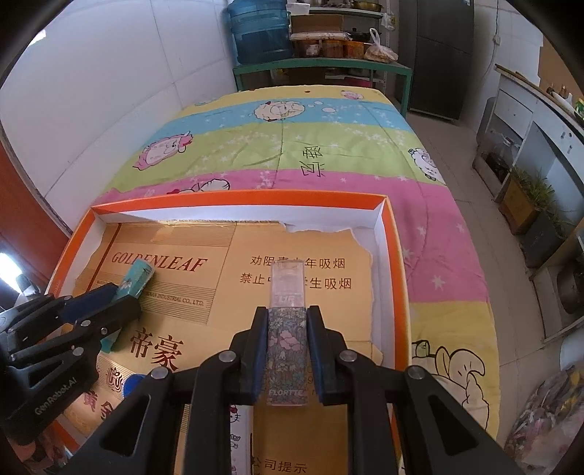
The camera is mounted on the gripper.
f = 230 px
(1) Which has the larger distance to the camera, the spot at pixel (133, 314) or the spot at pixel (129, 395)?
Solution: the spot at pixel (133, 314)
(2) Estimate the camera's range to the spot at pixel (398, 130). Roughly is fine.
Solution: approximately 26cm
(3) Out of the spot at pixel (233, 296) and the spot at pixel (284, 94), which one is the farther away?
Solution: the spot at pixel (284, 94)
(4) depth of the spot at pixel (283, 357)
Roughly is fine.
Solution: approximately 10cm
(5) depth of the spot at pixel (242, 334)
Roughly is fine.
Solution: approximately 10cm
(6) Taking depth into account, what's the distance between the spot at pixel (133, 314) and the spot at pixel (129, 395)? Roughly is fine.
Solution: approximately 10cm
